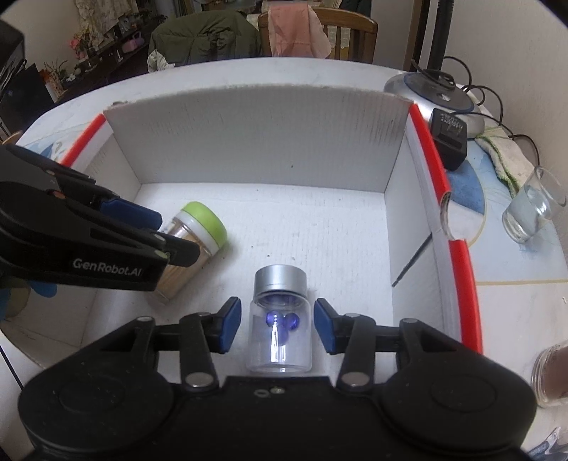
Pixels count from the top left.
how far away is pixel (367, 329) from the camera in this shot
[A] 9 centimeters
[B] 19 centimeters
[A]
In three-dimensional space, how far apart are pixel (367, 329) and pixel (306, 316)?
[A] 4 centimeters
[B] 9 centimeters
[B]
At what distance from the camera does pixel (287, 69) appear?
[A] 42 centimeters
[B] 92 centimeters
[C] 441 centimeters
[D] 201 centimeters
[A]
Kindly provide the distance between pixel (305, 322) and pixel (149, 152).
[A] 22 centimeters
[B] 12 centimeters
[A]
Is the gap between the camera and pixel (305, 322) smaller than 7.4 centimeters?
[A] Yes
[B] No
[B]
From where this photo was taken, how far away is pixel (263, 67)?
[A] 43 centimeters
[B] 20 centimeters
[C] 10 centimeters
[A]
Report the depth value at pixel (149, 152).
[A] 24 centimeters
[B] 11 centimeters
[A]
Tell me the distance from the viewpoint to pixel (306, 316).
[A] 17 centimeters
[B] 11 centimeters
[A]
